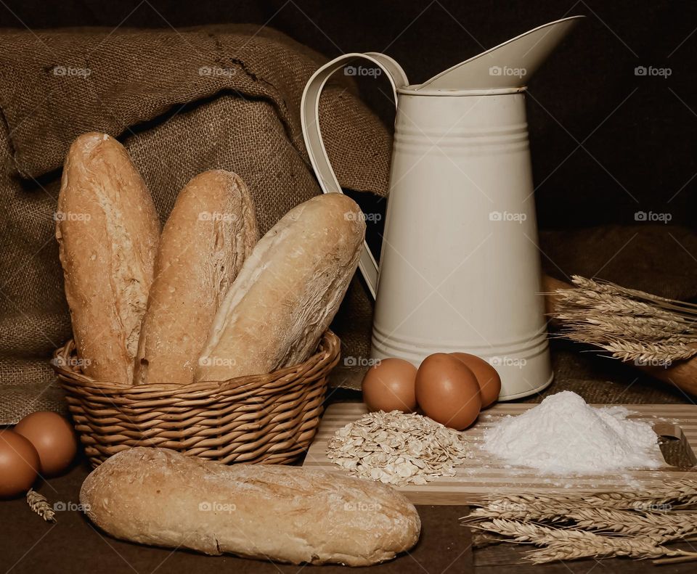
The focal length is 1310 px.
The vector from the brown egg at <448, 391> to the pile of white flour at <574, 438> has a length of 9.8 cm.
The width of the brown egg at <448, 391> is 4.6 cm.
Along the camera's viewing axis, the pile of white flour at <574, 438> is 93.3 cm out.
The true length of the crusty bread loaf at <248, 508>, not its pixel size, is 21.7 cm.
